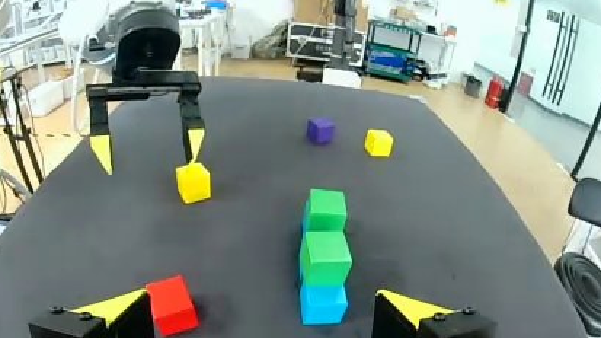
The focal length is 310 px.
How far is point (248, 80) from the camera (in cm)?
67.0
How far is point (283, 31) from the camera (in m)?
3.707
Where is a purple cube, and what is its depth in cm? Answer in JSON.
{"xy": [320, 128], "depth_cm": 43.8}
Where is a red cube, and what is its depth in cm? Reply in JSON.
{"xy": [172, 306], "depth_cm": 19.2}
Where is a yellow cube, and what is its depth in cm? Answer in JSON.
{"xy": [192, 177], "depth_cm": 31.7}
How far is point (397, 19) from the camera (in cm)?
362.8
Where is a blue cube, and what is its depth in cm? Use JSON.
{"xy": [325, 306], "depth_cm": 20.8}
